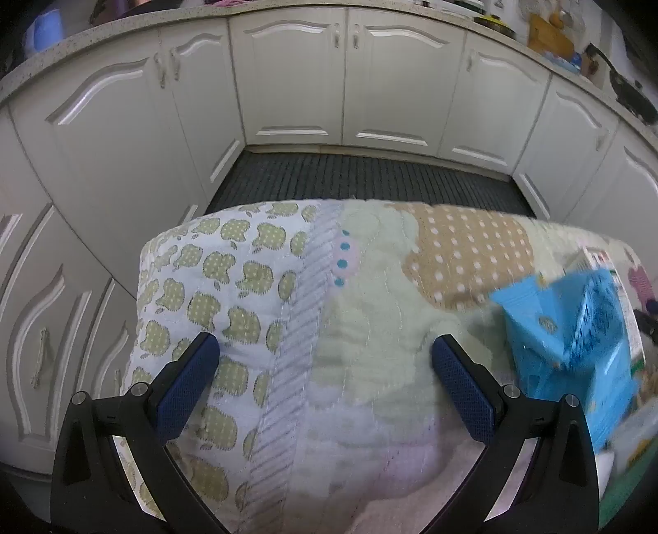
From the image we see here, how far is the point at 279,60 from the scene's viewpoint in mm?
726

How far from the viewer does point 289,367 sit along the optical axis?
0.309 feet

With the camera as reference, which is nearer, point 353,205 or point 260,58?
point 353,205

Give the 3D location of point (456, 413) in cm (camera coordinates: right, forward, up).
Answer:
(5.4, 8.2, -6.0)

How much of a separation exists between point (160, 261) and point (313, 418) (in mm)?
115

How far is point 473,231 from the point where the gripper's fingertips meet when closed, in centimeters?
10.7

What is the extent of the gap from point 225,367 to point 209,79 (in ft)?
3.07

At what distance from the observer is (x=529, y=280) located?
0.10 metres

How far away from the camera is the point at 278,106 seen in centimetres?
91.2

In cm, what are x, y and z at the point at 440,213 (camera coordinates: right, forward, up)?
(7.0, 14.2, 3.4)

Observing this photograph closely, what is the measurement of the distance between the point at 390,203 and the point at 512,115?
3.928ft

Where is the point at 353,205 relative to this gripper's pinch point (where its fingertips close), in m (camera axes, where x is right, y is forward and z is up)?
(0.016, 0.012, 0.071)

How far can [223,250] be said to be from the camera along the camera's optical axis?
0.409 feet

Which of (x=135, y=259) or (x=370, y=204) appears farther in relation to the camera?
(x=135, y=259)

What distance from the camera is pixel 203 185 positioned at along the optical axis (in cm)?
77.3

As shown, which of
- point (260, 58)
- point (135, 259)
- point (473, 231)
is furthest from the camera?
point (260, 58)

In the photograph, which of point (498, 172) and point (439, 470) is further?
point (498, 172)

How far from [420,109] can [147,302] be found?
44.42 inches

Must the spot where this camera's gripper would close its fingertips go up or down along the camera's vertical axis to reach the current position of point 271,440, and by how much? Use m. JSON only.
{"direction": "down", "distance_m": 0.030}

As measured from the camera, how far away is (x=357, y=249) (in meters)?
0.12

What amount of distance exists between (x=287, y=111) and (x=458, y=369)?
1.14 meters

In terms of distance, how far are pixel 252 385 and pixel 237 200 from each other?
0.93 m

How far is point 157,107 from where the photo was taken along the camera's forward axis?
43.2 centimetres

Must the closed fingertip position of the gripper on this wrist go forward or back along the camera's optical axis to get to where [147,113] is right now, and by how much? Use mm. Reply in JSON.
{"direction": "forward", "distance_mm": 275}

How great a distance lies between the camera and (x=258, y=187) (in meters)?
0.95

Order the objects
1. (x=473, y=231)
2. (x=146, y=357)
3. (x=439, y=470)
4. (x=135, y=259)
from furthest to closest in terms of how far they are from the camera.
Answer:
(x=135, y=259) > (x=473, y=231) > (x=146, y=357) > (x=439, y=470)

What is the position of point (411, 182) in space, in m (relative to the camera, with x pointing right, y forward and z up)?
(0.366, 0.998, 0.370)
